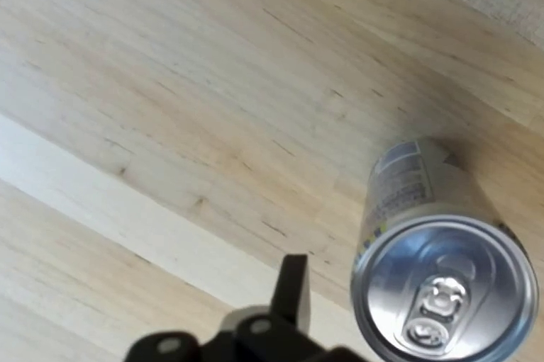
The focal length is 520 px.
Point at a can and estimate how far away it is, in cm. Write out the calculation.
Position in the image: (445, 283)
Opposite edges: (357, 320), (499, 216)
Size in the image = sqrt((499 - 357)**2 + (320 - 216)**2) = 176 px
True size ~ 5.1 cm
Depth = focal length * true size / size in the image = 520 * 5.1 / 176 = 15.1 cm
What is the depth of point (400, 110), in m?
0.260
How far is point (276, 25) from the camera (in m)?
0.253
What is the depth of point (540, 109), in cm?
25.5
